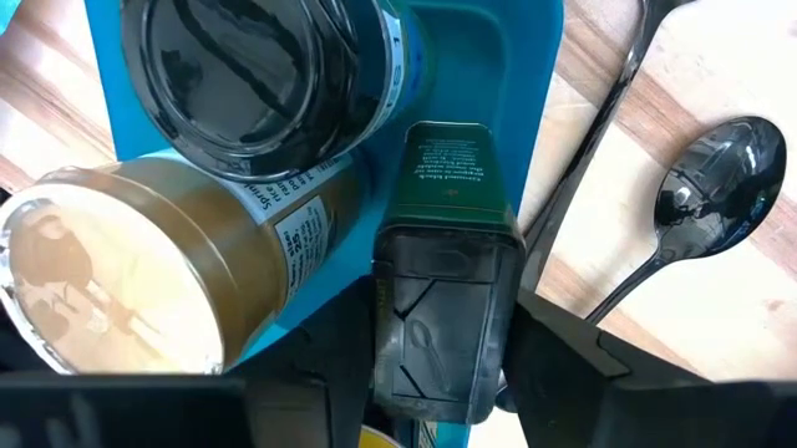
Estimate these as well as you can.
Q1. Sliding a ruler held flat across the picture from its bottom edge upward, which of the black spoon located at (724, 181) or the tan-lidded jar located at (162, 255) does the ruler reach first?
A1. The tan-lidded jar

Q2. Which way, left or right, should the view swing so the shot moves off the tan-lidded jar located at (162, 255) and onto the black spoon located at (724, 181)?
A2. Right

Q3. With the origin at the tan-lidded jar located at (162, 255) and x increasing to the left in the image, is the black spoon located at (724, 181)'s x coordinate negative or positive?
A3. Negative

